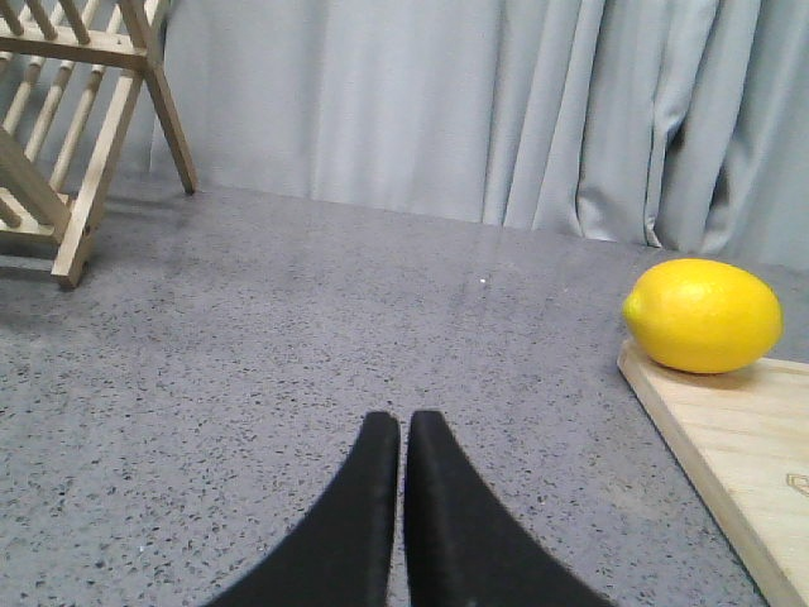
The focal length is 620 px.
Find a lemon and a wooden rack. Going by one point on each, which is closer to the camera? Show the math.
Lemon: at (700, 315), depth: about 33.2 cm
Wooden rack: at (38, 211), depth: about 37.2 cm
Comparison: 33.2 < 37.2
Closer: lemon
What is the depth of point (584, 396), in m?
0.36
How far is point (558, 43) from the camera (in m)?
0.64
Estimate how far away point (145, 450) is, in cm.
26.4
